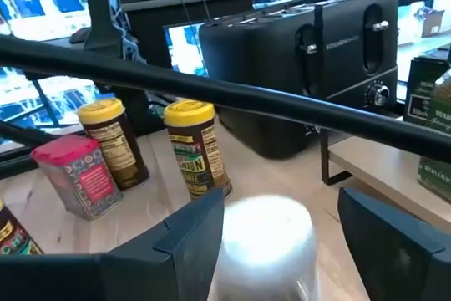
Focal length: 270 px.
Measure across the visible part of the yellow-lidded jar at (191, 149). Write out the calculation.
Physical size ~ 4.4 cm
Opposite edges: (175, 154), (217, 144)
Apparent size = sqrt((217 - 175)**2 + (154 - 144)**2) = 43 px
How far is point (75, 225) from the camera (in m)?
0.301
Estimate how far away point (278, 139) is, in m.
0.343
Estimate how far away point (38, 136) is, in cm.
42.7
